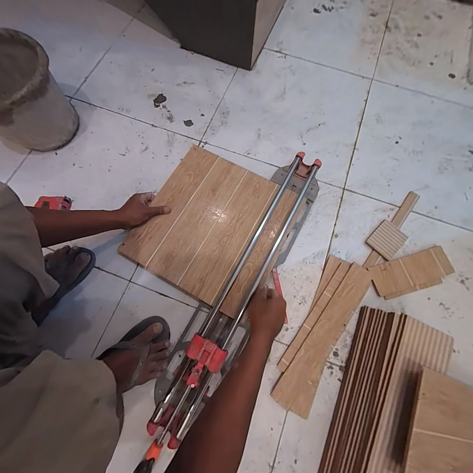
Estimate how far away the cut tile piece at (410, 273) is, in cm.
55.9
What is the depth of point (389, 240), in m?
0.58
